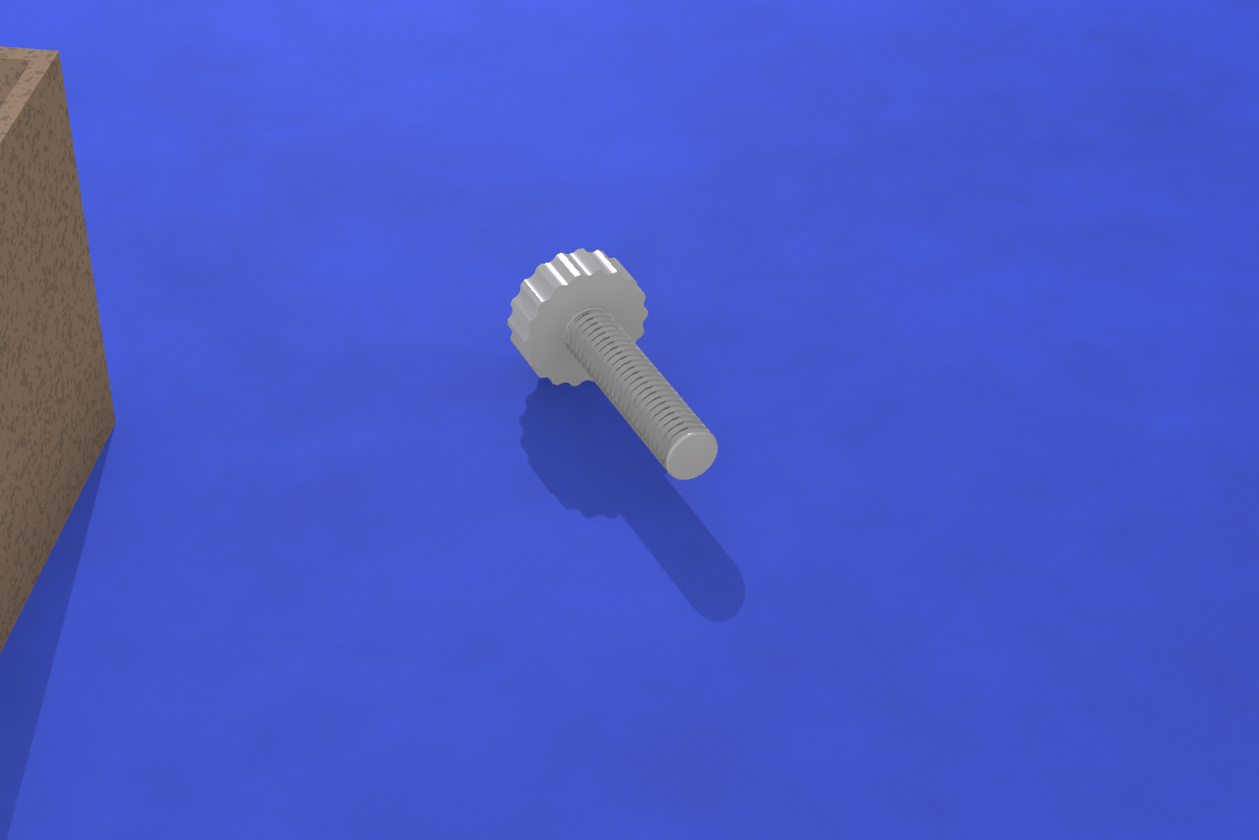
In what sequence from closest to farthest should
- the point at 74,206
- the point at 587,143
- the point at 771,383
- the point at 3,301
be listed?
the point at 3,301, the point at 74,206, the point at 771,383, the point at 587,143

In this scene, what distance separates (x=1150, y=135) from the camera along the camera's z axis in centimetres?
89.8

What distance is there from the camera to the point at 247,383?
0.80 m

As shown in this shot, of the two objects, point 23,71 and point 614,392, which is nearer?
point 23,71

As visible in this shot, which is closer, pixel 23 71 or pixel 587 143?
pixel 23 71

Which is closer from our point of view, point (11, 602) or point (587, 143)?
point (11, 602)

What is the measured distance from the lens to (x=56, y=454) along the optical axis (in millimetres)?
734

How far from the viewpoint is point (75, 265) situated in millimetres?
735

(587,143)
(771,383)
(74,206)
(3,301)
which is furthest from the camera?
(587,143)

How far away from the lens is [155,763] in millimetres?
674

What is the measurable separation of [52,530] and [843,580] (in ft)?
0.69

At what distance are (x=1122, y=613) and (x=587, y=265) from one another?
0.18m

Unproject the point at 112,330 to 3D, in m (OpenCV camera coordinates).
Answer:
(-0.152, -0.026, 0.816)

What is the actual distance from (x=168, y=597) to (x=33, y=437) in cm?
5.4

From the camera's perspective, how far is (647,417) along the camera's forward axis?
2.437ft

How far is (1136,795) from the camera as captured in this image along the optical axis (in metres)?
0.66

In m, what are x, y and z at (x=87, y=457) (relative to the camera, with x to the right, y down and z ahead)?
(-0.148, 0.010, 0.759)

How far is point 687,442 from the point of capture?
732 millimetres

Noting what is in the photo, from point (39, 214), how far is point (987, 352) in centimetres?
27.4

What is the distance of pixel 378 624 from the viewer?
2.341ft

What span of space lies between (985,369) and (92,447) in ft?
0.83

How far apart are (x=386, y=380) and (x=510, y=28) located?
0.20 metres

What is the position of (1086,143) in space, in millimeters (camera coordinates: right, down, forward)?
(147, -89, 894)
